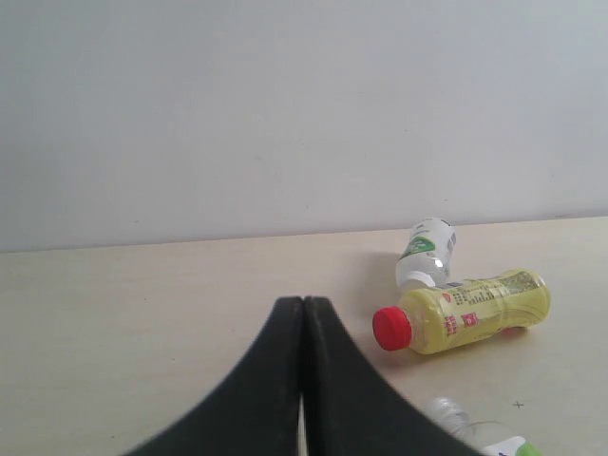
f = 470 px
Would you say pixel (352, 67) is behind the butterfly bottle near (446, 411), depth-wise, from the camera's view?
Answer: yes
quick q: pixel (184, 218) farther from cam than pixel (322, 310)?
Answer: yes
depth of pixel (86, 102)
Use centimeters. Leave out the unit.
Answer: 59.0
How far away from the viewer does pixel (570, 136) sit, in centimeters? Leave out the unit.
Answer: 81.9
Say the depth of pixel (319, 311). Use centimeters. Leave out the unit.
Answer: 10.7
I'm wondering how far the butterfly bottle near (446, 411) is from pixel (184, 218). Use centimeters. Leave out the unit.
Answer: 44.1
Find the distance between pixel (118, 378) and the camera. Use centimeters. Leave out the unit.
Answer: 42.2
